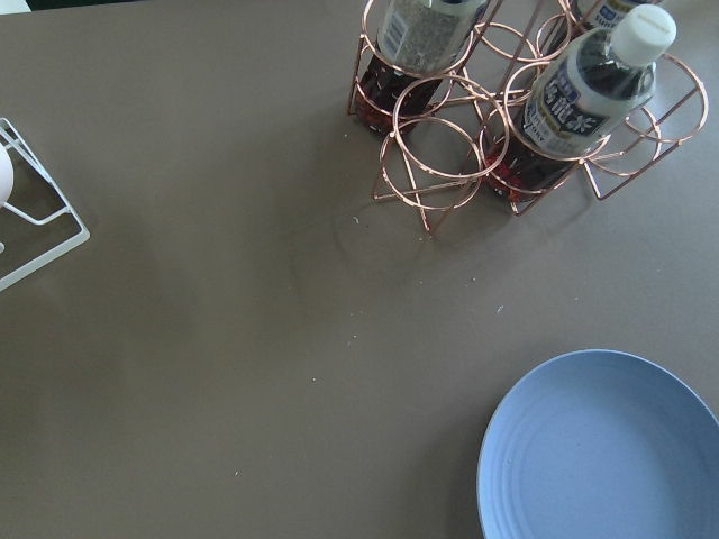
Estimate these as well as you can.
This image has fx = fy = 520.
what's the real distance the point at [416, 482] to the point at [446, 517] 3.5 cm
what's the real distance the point at [126, 179] to the point at [552, 231] 38.7 cm
what's the real distance the point at [629, 446] to the point at [591, 138] 26.6 cm
I need to know: is the point at [552, 231] nearer the camera than the point at [688, 54] is? Return a boolean. true
How far off is the point at [446, 517] from whoever took this picture? Close to 41.2 cm.
